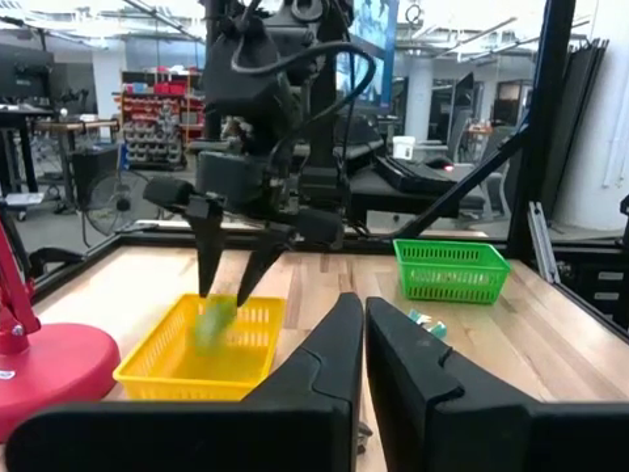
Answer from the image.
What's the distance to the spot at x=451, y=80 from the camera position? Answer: Roughly 403.2 cm from the viewpoint.
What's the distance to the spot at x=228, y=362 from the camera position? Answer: Roughly 42.3 cm from the viewpoint.
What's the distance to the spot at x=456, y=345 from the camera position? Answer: Roughly 47.0 cm from the viewpoint.
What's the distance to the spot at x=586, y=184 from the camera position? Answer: Roughly 328.3 cm from the viewpoint.
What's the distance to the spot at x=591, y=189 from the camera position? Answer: Roughly 328.4 cm from the viewpoint.
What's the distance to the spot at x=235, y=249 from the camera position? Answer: Roughly 75.7 cm from the viewpoint.
